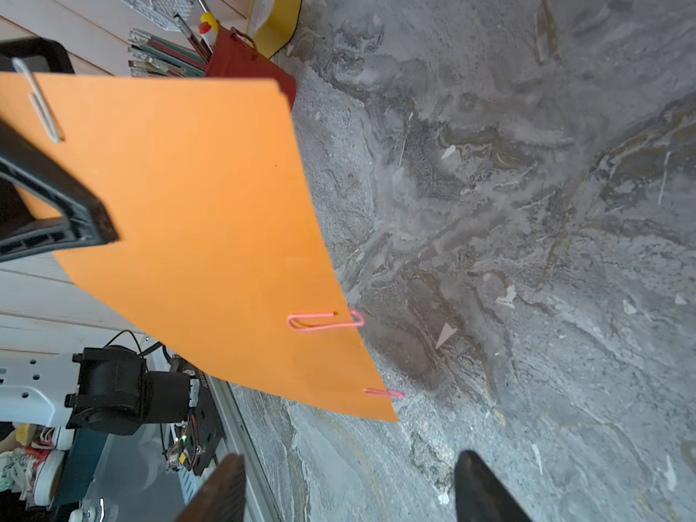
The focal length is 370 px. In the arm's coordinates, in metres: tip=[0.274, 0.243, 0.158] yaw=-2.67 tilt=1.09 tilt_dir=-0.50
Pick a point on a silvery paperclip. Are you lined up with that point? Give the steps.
Silvery paperclip: pixel (41, 102)
Spot straight below the gripper: (564, 445)
Gap right in the picture ≈ -0.038 m
Gap up in the picture ≈ 0.087 m
Picture right, in the arm's axes = (cos(yaw), sin(yaw)) = (cos(-2.67), sin(-2.67)) = (-0.891, -0.454)
Picture up, in the arm's axes = (-sin(yaw), cos(yaw)) = (0.454, -0.891)
Move = gap right × picture right + gap up × picture up = -0.038 × (-0.891, -0.454) + 0.087 × (0.454, -0.891) = (0.073, -0.060) m
New position = tip + move = (0.274, 0.243) + (0.073, -0.060) = (0.347, 0.183) m
Length of the move = √(0.073² + (-0.060)²) = 0.094 m
Lined up (within 0.02 m)? 0.094 ≥ 0.02, so no
